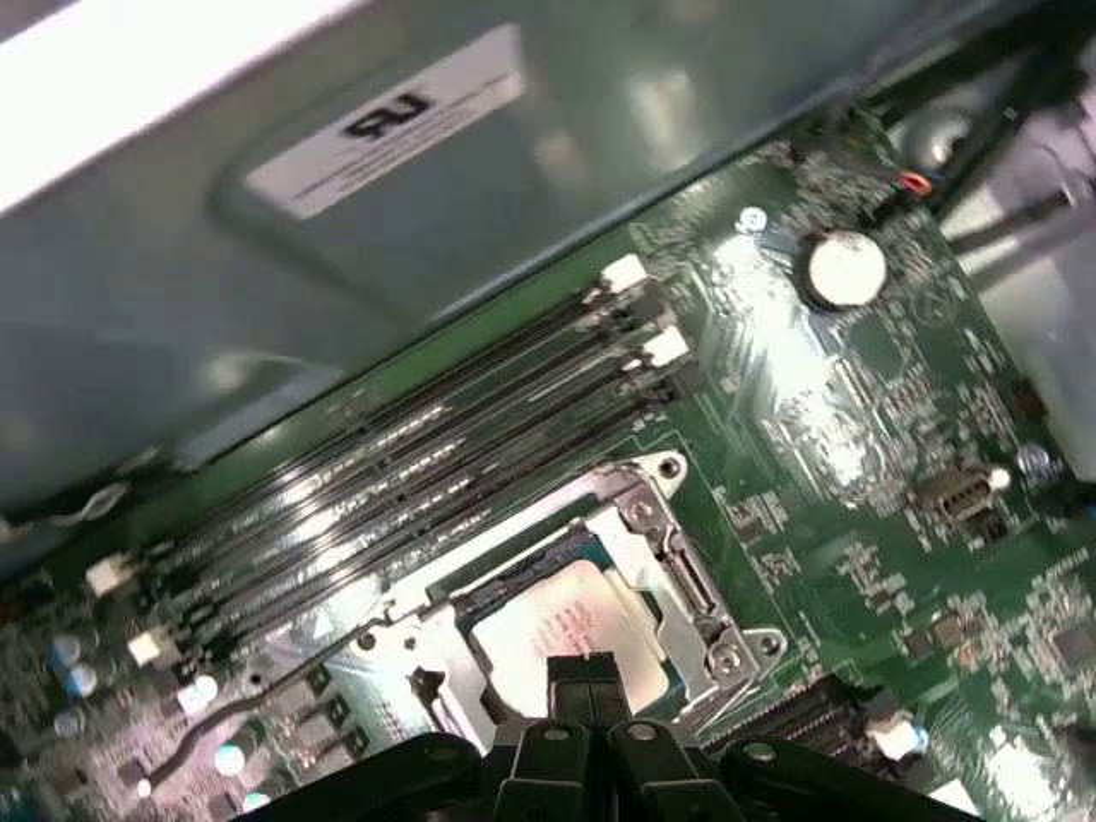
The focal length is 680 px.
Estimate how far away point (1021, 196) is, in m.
0.198
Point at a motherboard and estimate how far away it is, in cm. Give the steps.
Pixel: (740, 452)
Edge pixels: (187, 476), (1071, 476)
Size in pixels = 1071 − 187 = 884 px
Physical size ≈ 24.0 cm
Distance = focal length × physical size / size in pixels = 680 × 24.0 / 884 = 18.5 cm
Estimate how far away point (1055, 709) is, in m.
0.186
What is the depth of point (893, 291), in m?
0.183
